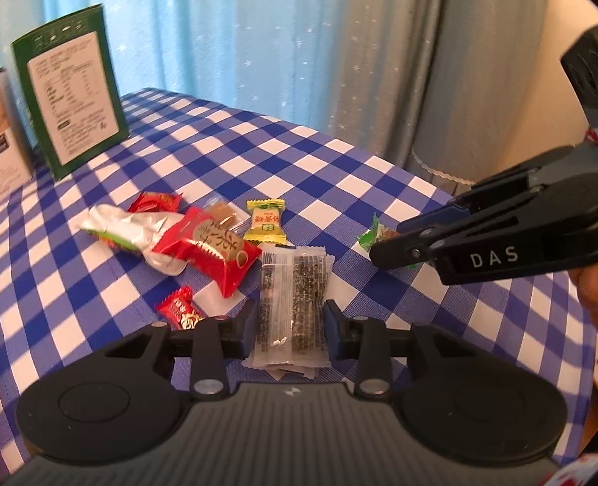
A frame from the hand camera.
- From the viewpoint of this shot, is point [110, 119] under 10 centimetres away? Write 1 for yes and 0 for no.
- 0
- Does the camera see point [455, 151] from a shorter distance than point [193, 185]? Write 1 for yes and 0 for no.
- 0
- What depth does the camera see point [169, 100] at? Say it as you would aloud.
- Forty-one centimetres
- Checking: how far is point [216, 381] from my camera right now? Say it as you would aloud.
- Six centimetres
- farther from camera: point [271, 220] than point [354, 149]? Write 1 for yes and 0 for no.
- 0
- Any idea how far point [110, 119] is from point [169, 100]? Say it as you would aloud.
- Fifteen centimetres
